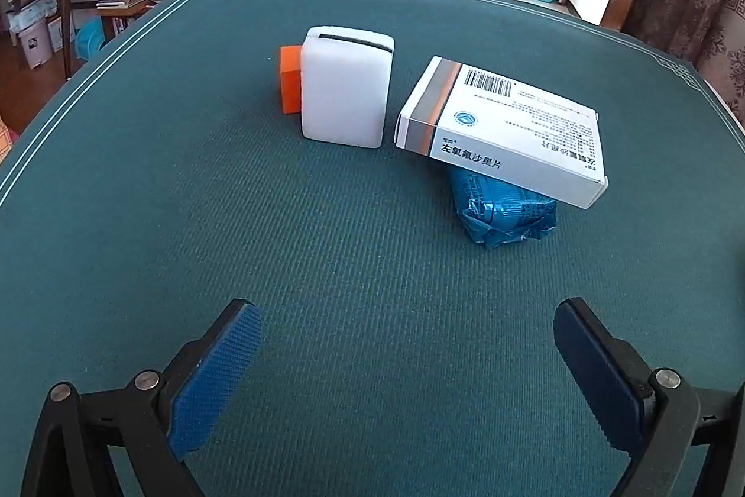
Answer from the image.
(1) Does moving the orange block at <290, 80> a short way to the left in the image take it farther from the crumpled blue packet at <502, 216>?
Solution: Yes
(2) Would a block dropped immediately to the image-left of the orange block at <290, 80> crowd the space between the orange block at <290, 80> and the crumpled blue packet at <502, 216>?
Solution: No
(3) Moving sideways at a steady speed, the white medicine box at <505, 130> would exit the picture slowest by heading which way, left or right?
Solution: Left
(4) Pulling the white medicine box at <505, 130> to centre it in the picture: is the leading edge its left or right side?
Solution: Left
